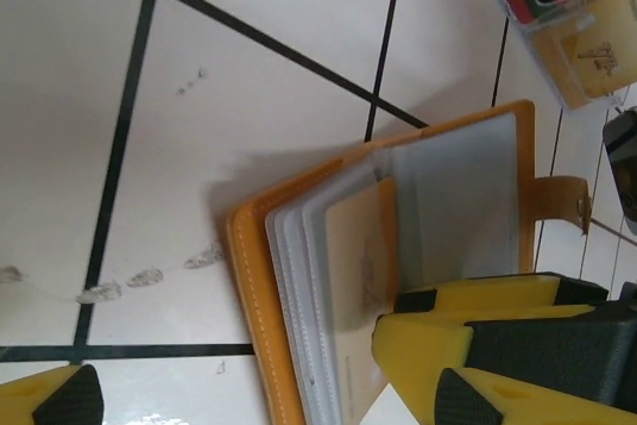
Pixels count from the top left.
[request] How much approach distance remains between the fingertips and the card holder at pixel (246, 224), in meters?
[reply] 0.056
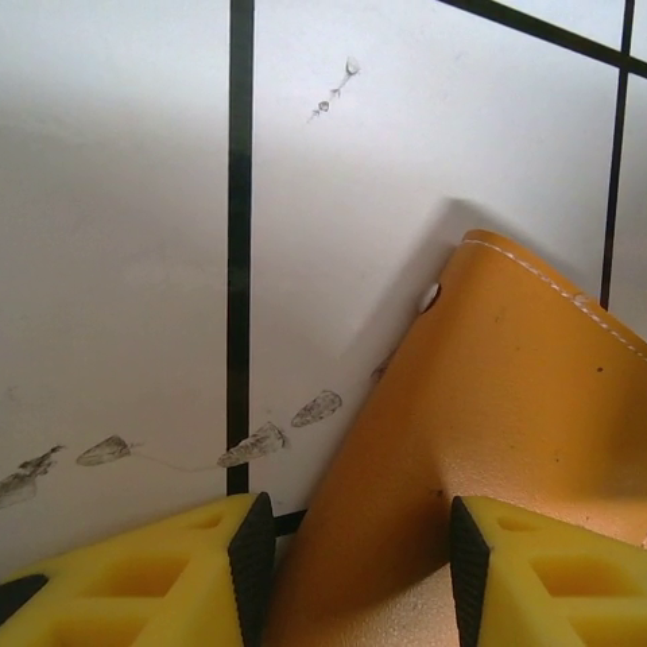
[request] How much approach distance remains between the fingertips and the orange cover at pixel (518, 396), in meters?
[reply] 0.018
